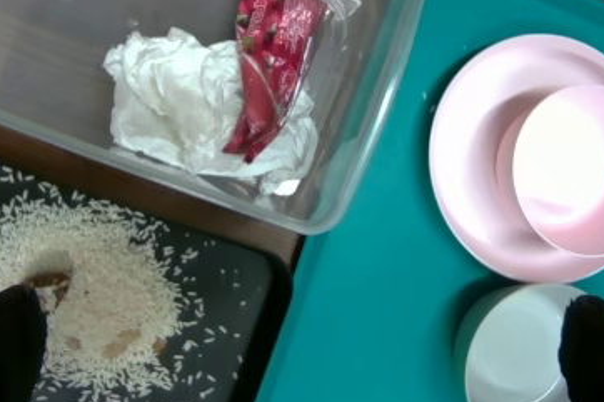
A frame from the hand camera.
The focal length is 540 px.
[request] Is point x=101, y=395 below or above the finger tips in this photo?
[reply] below
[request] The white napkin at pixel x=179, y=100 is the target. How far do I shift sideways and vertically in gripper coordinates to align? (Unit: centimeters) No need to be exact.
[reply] left 8; down 6
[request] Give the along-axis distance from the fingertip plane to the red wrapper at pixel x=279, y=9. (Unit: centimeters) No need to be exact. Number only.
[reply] 29
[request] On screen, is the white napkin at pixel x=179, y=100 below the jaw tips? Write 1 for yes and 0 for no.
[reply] 0
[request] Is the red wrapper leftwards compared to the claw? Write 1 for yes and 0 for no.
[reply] 1
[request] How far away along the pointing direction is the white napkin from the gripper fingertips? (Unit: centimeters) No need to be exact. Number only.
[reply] 24
